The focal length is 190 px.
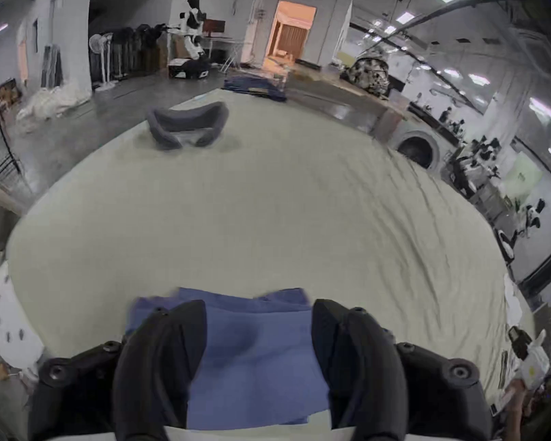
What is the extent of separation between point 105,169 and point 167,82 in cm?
337.9

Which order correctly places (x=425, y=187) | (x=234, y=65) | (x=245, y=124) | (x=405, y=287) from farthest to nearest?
(x=234, y=65) → (x=425, y=187) → (x=245, y=124) → (x=405, y=287)

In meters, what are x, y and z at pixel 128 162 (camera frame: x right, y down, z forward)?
(-0.276, -0.111, 0.287)

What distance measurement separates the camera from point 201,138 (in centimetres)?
36.5

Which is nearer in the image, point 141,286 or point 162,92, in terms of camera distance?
point 141,286

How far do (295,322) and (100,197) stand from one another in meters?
0.346

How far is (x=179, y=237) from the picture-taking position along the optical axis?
24.3cm

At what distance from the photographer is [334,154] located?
542mm

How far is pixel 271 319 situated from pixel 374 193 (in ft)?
1.392

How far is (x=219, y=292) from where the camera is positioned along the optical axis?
222mm

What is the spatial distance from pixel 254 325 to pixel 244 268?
3.10 inches

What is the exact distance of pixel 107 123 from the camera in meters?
1.332

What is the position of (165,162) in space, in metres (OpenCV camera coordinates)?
(-0.208, -0.110, 0.318)

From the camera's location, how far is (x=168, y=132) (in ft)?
1.027

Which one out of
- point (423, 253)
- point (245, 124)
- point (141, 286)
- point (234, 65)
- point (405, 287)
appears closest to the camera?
point (141, 286)

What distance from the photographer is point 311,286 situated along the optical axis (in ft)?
0.884

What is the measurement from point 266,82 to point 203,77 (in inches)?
113.83

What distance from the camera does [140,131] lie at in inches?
13.78

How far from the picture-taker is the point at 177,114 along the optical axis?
360mm

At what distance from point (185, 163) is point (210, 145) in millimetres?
87

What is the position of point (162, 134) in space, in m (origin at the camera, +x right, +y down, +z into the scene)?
(-0.212, -0.164, 0.304)

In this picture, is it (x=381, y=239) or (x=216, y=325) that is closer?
(x=216, y=325)

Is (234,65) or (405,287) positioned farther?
(234,65)
